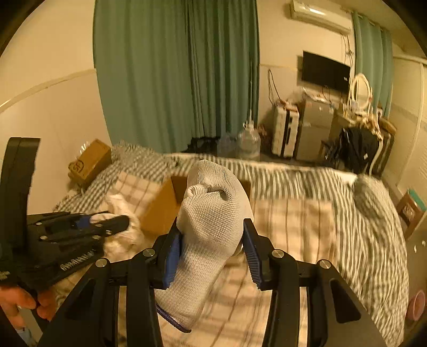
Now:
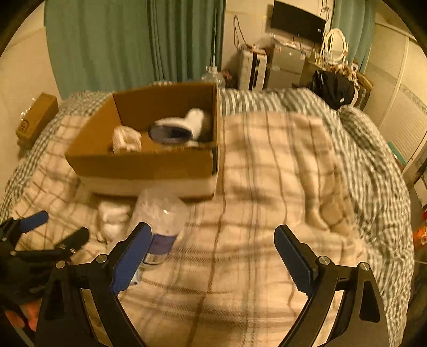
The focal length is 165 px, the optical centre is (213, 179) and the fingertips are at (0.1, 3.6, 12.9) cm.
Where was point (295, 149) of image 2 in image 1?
[304, 231]
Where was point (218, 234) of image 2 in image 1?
[240, 288]
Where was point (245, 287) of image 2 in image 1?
[250, 320]
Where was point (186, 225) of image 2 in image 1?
[220, 279]
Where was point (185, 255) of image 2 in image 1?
[217, 299]
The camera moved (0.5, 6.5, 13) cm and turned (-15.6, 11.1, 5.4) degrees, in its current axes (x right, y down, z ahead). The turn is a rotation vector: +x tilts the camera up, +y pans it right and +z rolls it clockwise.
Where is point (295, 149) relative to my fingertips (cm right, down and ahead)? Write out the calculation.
Same point in image 1: (304, 231)
Lens distortion: too large to triangulate
Depth by eye ≈ 28.8 cm
Right of the camera ≈ 15.8 cm
Down from the camera ≈ -5.8 cm
Offset = (right, down, depth) - fingertips = (15.8, -5.8, 28.8) - (0.1, 3.6, 12.9) = (15.7, -9.4, 15.9) cm
Would closing now pinch that exact spot? no
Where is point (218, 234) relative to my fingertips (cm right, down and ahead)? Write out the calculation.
Same point in image 1: (240, 288)
Lens distortion: too large to triangulate
Depth by eye ≈ 20.9 cm
Right of the camera ≈ 0.7 cm
Down from the camera ≈ 7.2 cm
Offset = (right, down, depth) - fingertips = (0.7, 7.2, 20.9) - (0.1, 3.6, 12.9) = (0.6, 3.6, 8.0) cm
Would closing now pinch that exact spot? no
